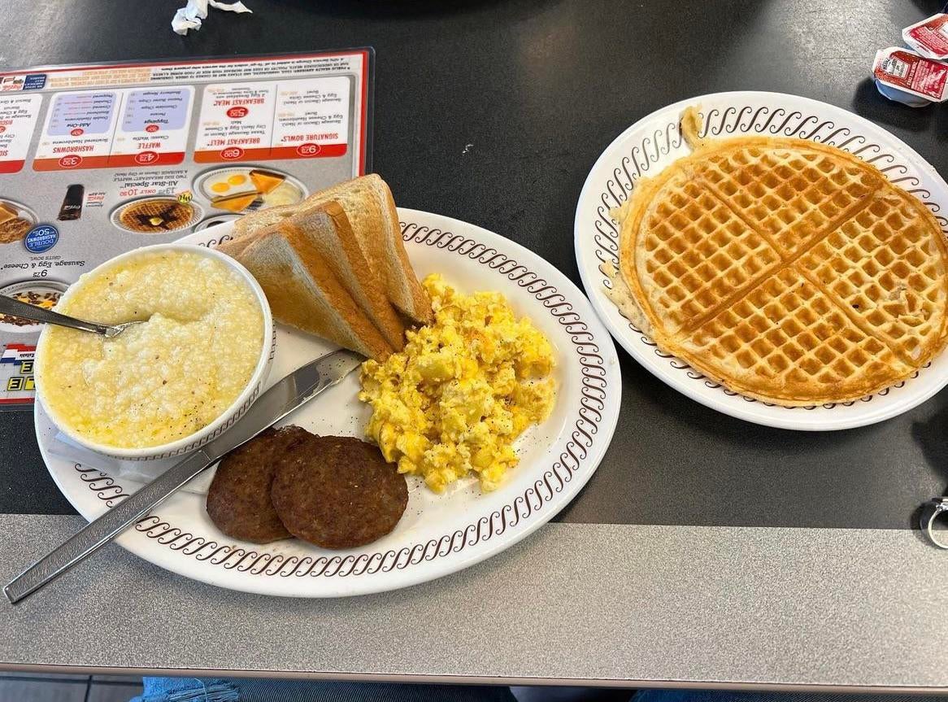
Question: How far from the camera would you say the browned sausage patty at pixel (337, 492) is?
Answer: Close to 17.3 inches.

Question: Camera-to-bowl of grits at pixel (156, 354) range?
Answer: About 17.3 inches.

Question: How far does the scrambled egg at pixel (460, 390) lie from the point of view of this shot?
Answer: That's 17.6 inches.

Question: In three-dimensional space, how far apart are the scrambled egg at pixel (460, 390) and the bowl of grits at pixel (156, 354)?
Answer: It comes to 6.1 inches.

